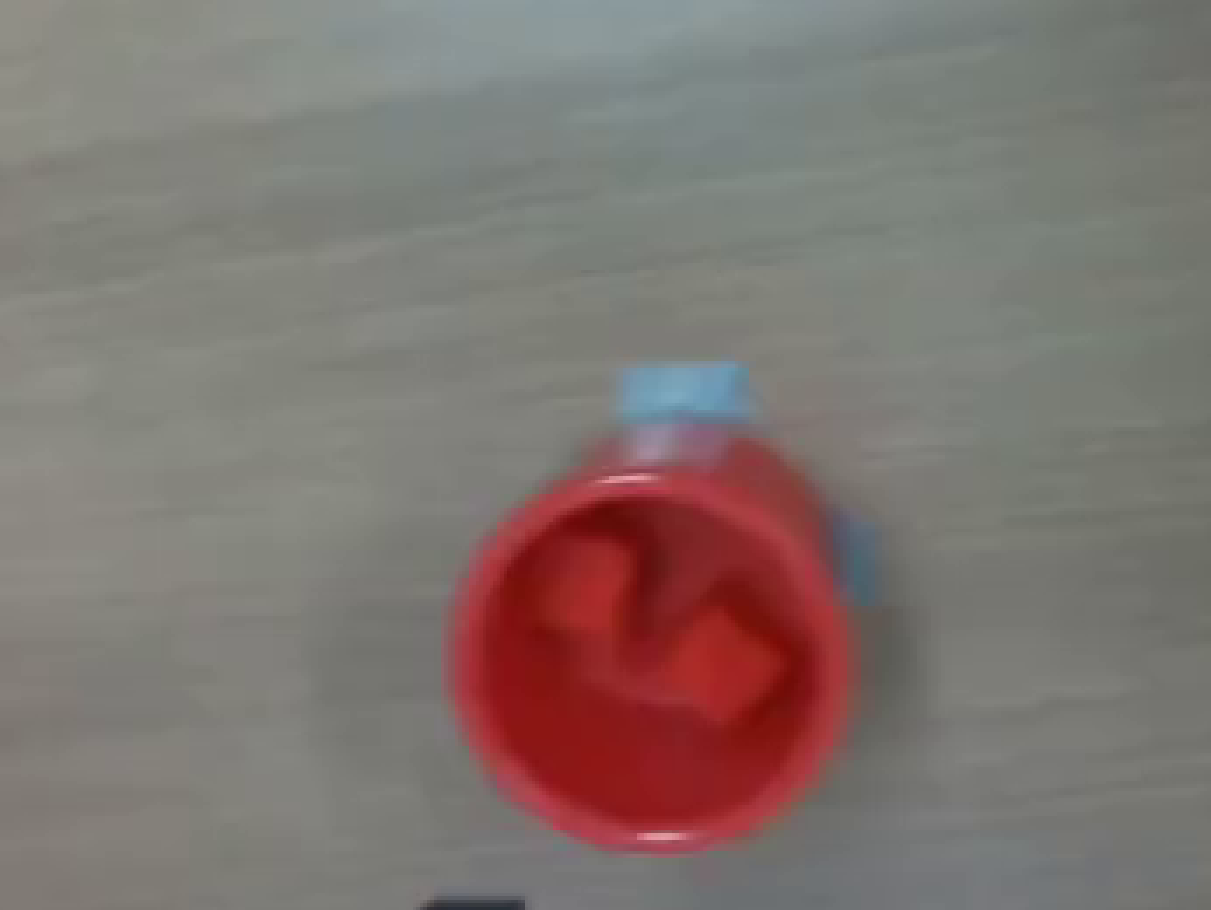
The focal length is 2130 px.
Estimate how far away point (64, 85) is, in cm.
56.6
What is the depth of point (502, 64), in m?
0.551
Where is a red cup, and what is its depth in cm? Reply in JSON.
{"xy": [649, 624], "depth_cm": 57.2}
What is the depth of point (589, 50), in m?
0.548
